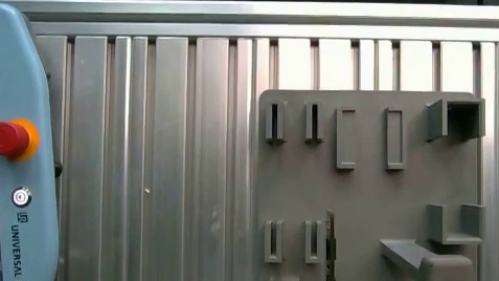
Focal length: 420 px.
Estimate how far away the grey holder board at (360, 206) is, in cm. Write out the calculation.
True span ≈ 19.0 cm
Opposite edges: (257, 205), (459, 207)
Span in pixels = √((459 − 257)² + (207 − 205)²) = 202 px
Distance from the camera = focal length × true span ÷ span in pixels = 420 × 19.0 ÷ 202 = 39.5 cm
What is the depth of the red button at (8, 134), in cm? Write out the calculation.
True span ≈ 2.8 cm
Opposite edges: (8, 122), (8, 156)
Span in pixels = 156 − 122 = 34 px
Distance from the camera = focal length × true span ÷ span in pixels = 420 × 2.8 ÷ 34 = 34.6 cm
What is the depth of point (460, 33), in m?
0.402
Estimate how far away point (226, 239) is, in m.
0.395
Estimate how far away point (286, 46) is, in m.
0.400
